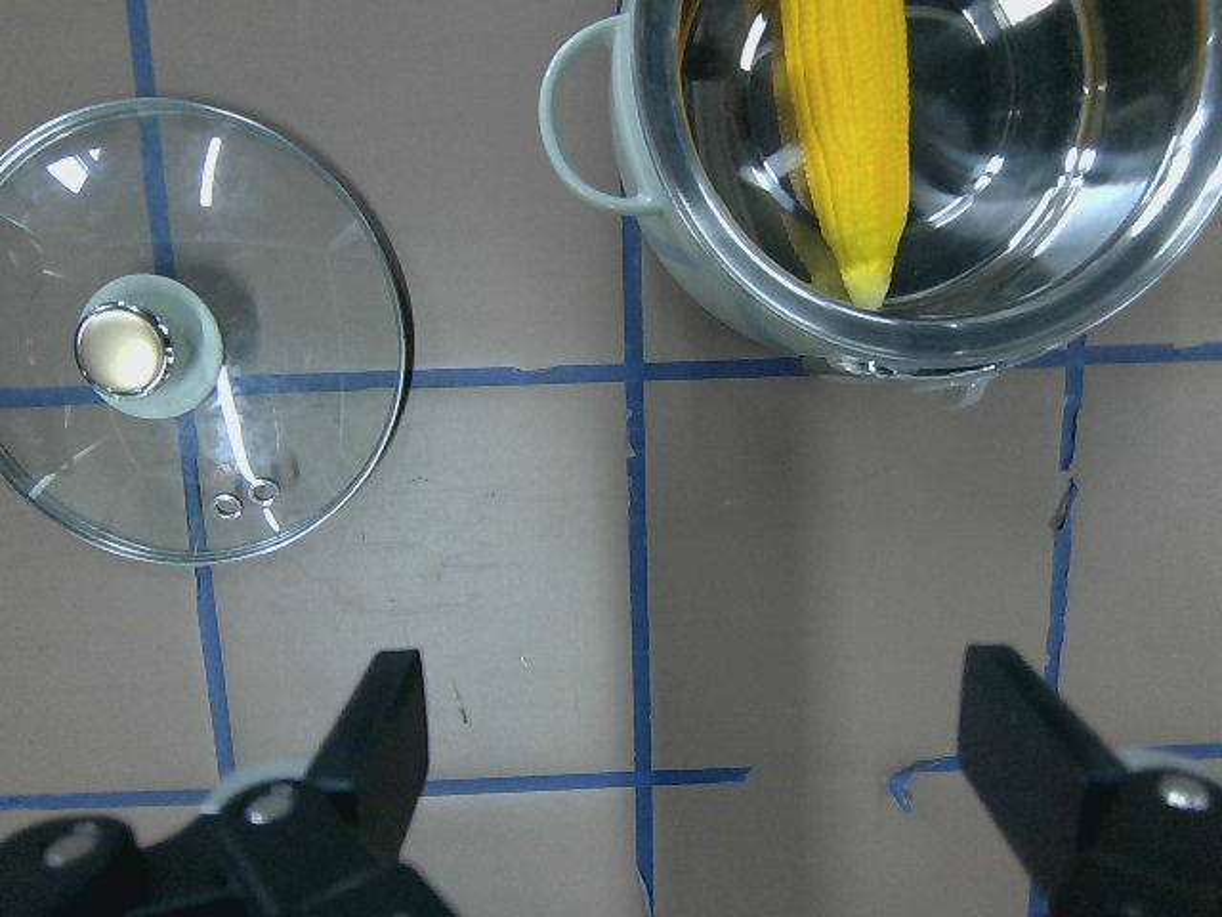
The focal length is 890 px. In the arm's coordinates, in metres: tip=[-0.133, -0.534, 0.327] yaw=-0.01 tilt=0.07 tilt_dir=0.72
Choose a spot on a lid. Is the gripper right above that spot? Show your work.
Lid: at (205, 316)
Where the gripper would land: (630, 430)
Error right in the picture ≈ -0.207 m
Error up in the picture ≈ 0.065 m
Picture right, in the arm's axes = (cos(yaw), sin(yaw)) = (cos(-0.01), sin(-0.01)) = (1.000, -0.010)
Picture up, in the arm's axes = (-sin(yaw), cos(yaw)) = (0.010, 1.000)
Move = error right * picture right + error up * picture up = -0.207 * (1.000, -0.010) + 0.065 * (0.010, 1.000) = (-0.206, 0.067) m
Target = tip + move = (-0.133, -0.534) + (-0.206, 0.067) = (-0.339, -0.467) m
Length of the move = sqrt((-0.206)^2 + 0.067^2) = 0.217 m
Lined up (within 0.02 m)? 0.217 >= 0.02, so no
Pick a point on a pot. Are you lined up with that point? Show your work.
Pot: at (1066, 132)
Where the gripper would land: (630, 430)
Error right in the picture ≈ 0.193 m
Error up in the picture ≈ 0.139 m
Picture right, in the arm's axes = (cos(yaw), sin(yaw)) = (cos(-0.01), sin(-0.01)) = (1.000, -0.010)
Picture up, in the arm's axes = (-sin(yaw), cos(yaw)) = (0.010, 1.000)
Move = error right * picture right + error up * picture up = 0.193 * (1.000, -0.010) + 0.139 * (0.010, 1.000) = (0.194, 0.137) m
Target = tip + move = (-0.133, -0.534) + (0.194, 0.137) = (0.061, -0.397) m
Length of the move = sqrt(0.194^2 + 0.137^2) = 0.237 m
Lined up (within 0.02 m)? 0.237 >= 0.02, so no
